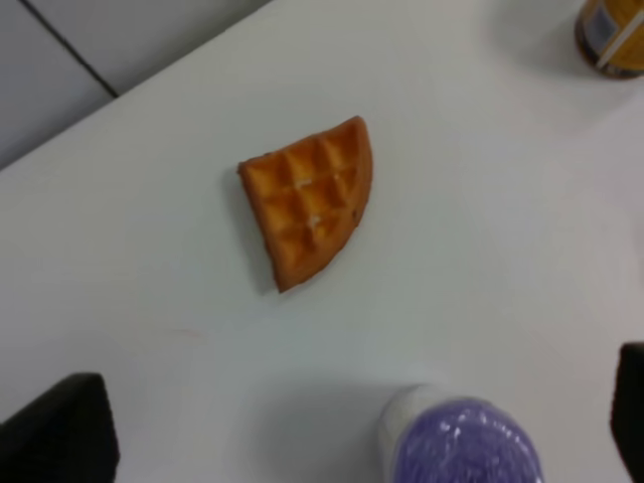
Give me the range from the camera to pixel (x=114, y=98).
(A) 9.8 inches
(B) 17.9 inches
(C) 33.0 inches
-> B
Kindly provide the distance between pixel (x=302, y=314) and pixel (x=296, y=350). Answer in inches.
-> 0.9 inches.
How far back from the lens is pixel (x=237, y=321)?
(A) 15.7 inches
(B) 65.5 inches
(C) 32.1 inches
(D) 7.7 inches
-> A
